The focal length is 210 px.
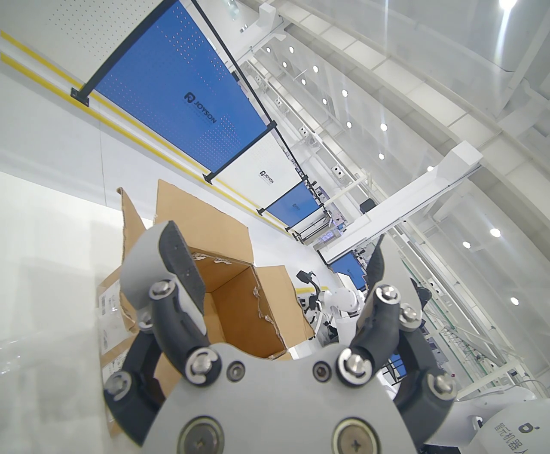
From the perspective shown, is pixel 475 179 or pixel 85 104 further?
pixel 475 179

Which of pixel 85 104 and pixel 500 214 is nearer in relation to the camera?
pixel 85 104

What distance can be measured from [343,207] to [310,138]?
2.858 metres

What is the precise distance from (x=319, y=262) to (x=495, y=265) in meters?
5.701

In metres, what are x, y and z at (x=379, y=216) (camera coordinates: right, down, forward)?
(3.161, -0.366, 6.484)

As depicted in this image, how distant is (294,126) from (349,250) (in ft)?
16.352

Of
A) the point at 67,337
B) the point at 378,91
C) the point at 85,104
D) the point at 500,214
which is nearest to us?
the point at 67,337

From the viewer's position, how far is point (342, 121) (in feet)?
27.127

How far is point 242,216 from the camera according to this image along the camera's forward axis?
3.166 m

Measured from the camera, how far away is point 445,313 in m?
6.725

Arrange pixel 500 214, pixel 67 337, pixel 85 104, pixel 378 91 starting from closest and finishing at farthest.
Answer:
pixel 67 337
pixel 85 104
pixel 500 214
pixel 378 91

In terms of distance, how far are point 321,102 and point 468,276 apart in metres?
8.380

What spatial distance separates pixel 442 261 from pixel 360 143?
533.1cm

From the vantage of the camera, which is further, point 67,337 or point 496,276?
point 496,276

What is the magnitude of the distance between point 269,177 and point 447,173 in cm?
553.0

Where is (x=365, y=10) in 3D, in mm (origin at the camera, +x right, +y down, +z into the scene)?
(2905, -7364, 6342)

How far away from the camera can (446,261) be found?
6.950 metres

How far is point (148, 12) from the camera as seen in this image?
130.0cm

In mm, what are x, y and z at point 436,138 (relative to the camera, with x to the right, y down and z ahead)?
(5079, -2901, 6406)

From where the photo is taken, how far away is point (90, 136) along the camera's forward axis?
4.566 ft

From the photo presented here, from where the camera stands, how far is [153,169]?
1847 millimetres

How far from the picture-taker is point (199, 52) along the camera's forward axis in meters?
1.630

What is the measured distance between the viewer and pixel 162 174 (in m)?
1.929
